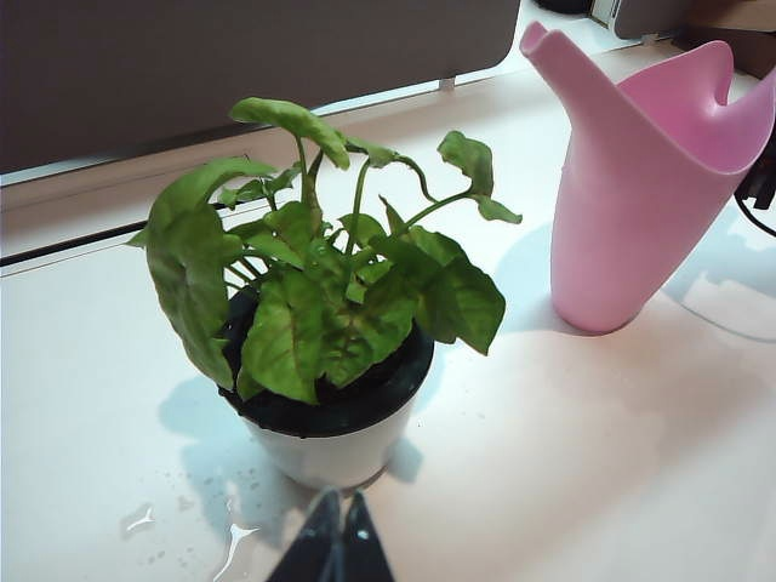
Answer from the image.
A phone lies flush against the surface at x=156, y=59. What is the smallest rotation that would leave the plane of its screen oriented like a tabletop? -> 87°
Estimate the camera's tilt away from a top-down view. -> 44°
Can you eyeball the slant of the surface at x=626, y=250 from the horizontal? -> 80°
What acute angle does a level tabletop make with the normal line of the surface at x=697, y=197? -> 8°
